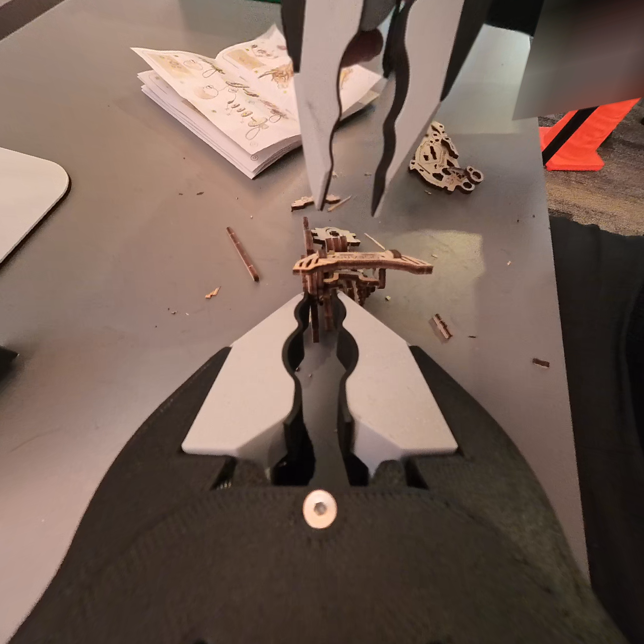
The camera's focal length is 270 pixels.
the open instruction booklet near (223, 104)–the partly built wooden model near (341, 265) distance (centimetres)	22.7
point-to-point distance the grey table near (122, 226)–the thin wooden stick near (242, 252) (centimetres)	9.5
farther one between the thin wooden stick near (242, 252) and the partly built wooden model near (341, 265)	thin wooden stick
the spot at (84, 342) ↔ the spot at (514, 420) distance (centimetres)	27.2
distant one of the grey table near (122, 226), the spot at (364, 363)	grey table near (122, 226)
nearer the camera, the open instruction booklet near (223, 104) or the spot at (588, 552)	spot at (588, 552)
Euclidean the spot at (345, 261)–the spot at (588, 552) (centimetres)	20.2
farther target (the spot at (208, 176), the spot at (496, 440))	spot at (208, 176)
